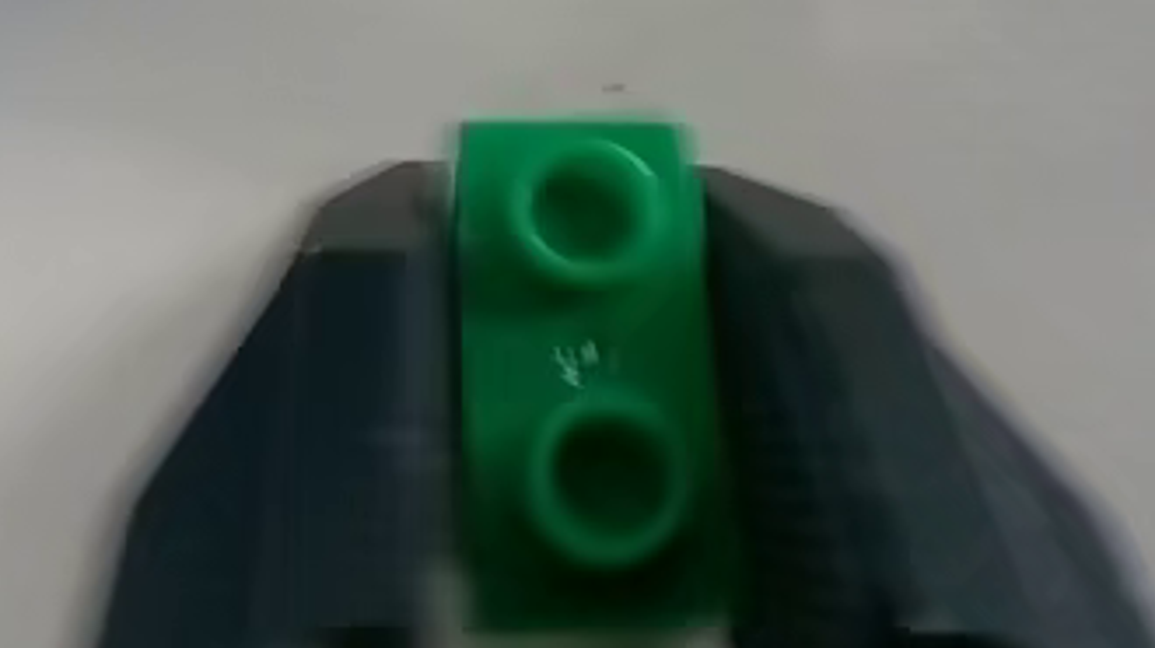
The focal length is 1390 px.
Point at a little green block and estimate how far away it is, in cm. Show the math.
Position in the image: (575, 373)
Edges: (588, 119), (594, 630)
Span in pixels = √((594 - 588)² + (630 - 119)²) = 511 px
True span ≈ 3.2 cm
Distance = focal length × true span / span in pixels = 1390 × 3.2 / 511 = 8.7 cm
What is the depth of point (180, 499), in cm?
6.7
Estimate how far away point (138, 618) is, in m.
0.062
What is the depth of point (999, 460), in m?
0.067
